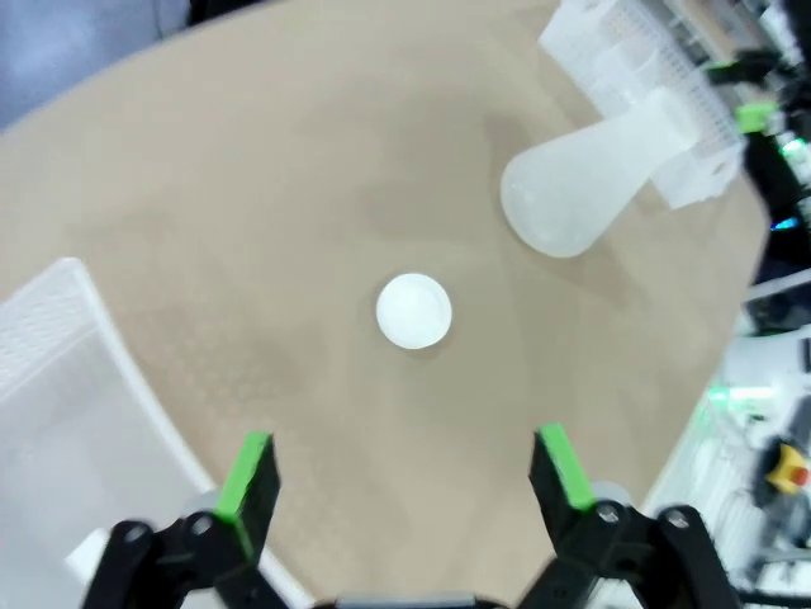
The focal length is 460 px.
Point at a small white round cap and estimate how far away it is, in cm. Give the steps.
Location: (415, 311)
Edges: (375, 311), (451, 311)
Apparent size = 451 - 375 = 76 px
Actual size ≈ 5.5 cm
Depth = focal length × actual size / apparent size = 460 × 5.5 / 76 = 33.3 cm
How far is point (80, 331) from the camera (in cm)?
23.9
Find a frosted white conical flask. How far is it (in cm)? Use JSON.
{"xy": [583, 178], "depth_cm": 32.3}
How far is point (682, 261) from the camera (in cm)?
47.4
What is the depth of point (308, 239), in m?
0.31
